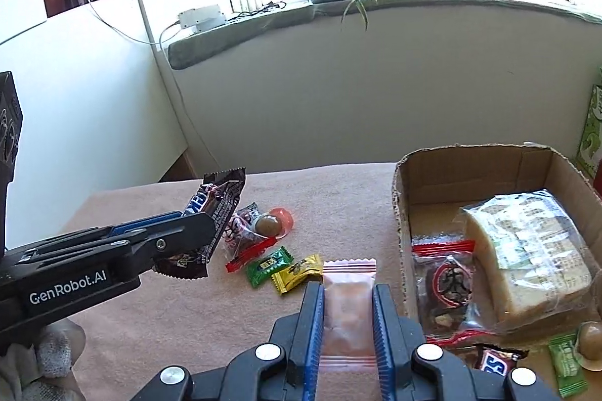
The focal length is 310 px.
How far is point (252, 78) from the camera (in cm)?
69.2
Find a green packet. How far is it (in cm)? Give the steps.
Location: (259, 269)
Endpoints: (248, 278), (288, 251)
Apparent size = sqrt((288 - 248)^2 + (278 - 251)^2) = 48 px
True size: about 4.6 cm
Distance = focal length * true size / apparent size = 310 * 4.6 / 48 = 29.7 cm
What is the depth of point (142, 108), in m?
0.652
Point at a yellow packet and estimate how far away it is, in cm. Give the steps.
Location: (292, 276)
Endpoints: (275, 284), (322, 262)
Apparent size = sqrt((322 - 275)^2 + (284 - 262)^2) = 52 px
True size: about 4.6 cm
Distance = focal length * true size / apparent size = 310 * 4.6 / 52 = 27.4 cm
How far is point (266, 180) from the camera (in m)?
0.399
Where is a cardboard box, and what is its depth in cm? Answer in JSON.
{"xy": [433, 183], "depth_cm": 29.8}
